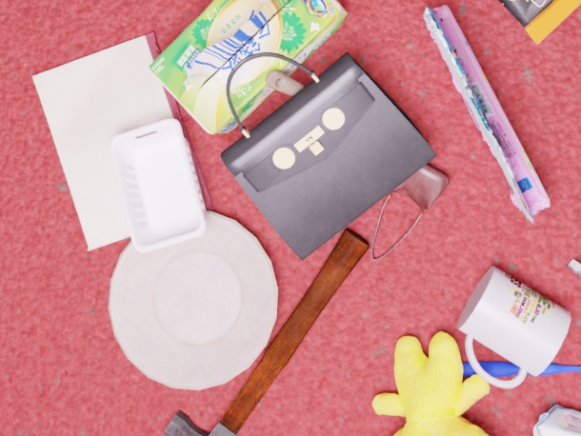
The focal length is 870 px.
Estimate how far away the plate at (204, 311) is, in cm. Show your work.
Edges: (208, 211), (208, 389)
Real size: about 19.4 cm
Size in pixels = 389 - 211 = 178 px
Depth = focal length * real size / size in pixels = 870 * 19.4 / 178 = 94.8 cm
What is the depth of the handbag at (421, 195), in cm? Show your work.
Edges: (440, 170), (371, 258)
Real size: about 12.0 cm
Size in pixels = sqrt((440 - 371)^2 + (258 - 170)^2) = 112 px
Depth = focal length * real size / size in pixels = 870 * 12.0 / 112 = 93.2 cm
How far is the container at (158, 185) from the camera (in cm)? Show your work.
Edges: (142, 126), (172, 244)
Real size: about 13.0 cm
Size in pixels = sqrt((172 - 142)^2 + (244 - 126)^2) = 122 px
Depth = focal length * real size / size in pixels = 870 * 13.0 / 122 = 92.7 cm
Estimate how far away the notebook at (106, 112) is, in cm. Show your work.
Edges: (70, 61), (128, 237)
Real size: about 20.8 cm
Size in pixels = sqrt((128 - 70)^2 + (237 - 61)^2) = 185 px
Depth = focal length * real size / size in pixels = 870 * 20.8 / 185 = 97.8 cm
